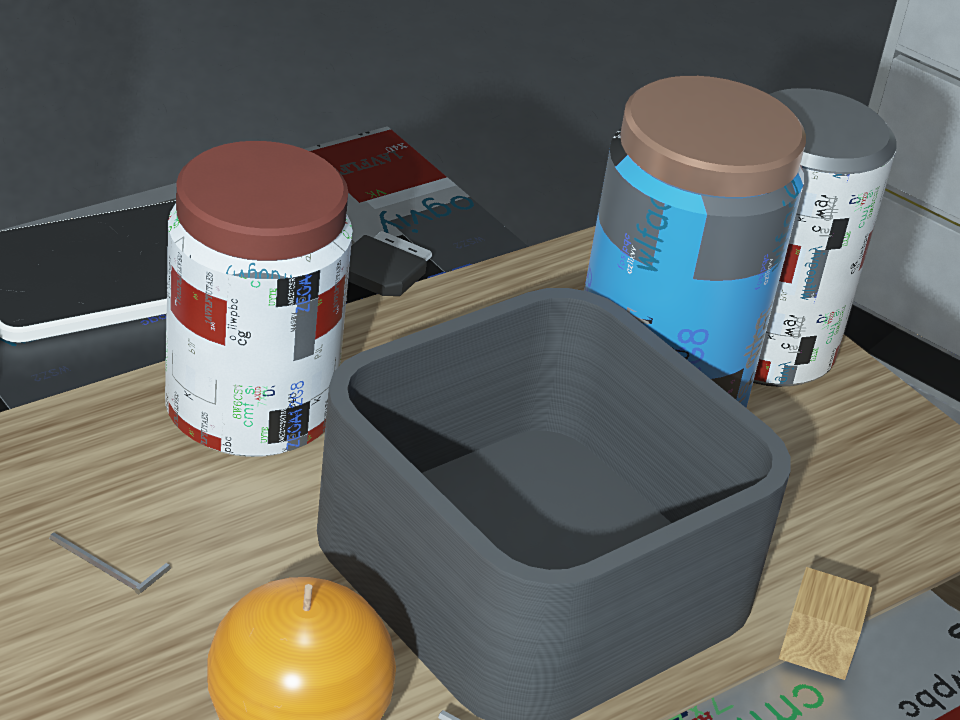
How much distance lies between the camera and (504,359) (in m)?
0.786

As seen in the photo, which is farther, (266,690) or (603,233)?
(603,233)

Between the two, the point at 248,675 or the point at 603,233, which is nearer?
the point at 248,675

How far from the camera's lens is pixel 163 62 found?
2584 mm

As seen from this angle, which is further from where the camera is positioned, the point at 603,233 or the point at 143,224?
the point at 143,224

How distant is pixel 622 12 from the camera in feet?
9.363

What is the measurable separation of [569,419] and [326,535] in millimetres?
128

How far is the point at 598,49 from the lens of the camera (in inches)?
108.40

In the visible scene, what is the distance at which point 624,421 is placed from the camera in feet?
2.599

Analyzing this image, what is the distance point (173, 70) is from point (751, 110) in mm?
1892

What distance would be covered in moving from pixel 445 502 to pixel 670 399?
0.422ft

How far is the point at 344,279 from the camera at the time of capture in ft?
2.507

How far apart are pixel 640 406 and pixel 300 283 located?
0.487 feet

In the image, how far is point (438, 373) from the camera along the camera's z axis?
764mm

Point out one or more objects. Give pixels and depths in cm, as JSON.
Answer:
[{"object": "hex key", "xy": [108, 568], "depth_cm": 73.0}]

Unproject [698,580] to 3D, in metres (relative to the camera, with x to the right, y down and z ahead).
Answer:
(0.080, 0.081, 0.702)

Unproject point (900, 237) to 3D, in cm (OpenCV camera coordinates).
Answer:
(38.5, -11.2, 176.1)

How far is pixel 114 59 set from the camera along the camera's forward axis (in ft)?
8.449
